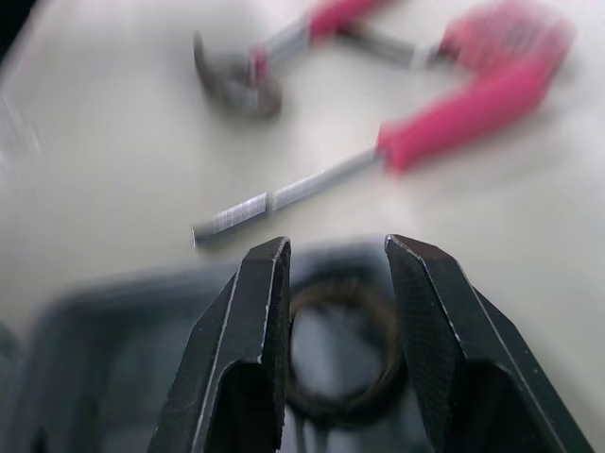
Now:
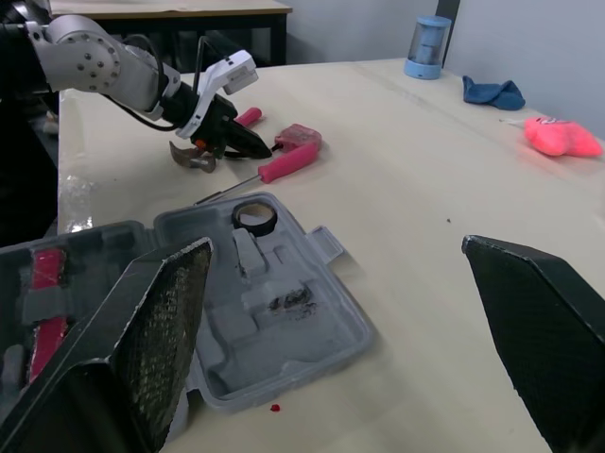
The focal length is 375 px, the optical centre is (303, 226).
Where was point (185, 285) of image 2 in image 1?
on the gripper
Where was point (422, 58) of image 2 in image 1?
out of view
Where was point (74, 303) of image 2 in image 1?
out of view
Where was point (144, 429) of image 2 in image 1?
on the gripper
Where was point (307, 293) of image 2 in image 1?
out of view
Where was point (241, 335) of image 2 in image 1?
out of view
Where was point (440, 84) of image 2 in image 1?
out of view
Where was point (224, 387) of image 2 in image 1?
out of view
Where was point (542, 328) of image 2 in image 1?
on the gripper
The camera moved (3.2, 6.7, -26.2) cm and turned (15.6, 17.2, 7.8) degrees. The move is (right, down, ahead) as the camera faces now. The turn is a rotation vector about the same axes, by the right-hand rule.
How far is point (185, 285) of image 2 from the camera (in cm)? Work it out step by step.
In image 1: it moves with the camera, so can't triangulate
Estimated depth ≈ 8.2 cm
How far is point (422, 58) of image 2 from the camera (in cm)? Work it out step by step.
In image 1: out of view, so can't triangulate
Estimated depth ≈ 78.5 cm
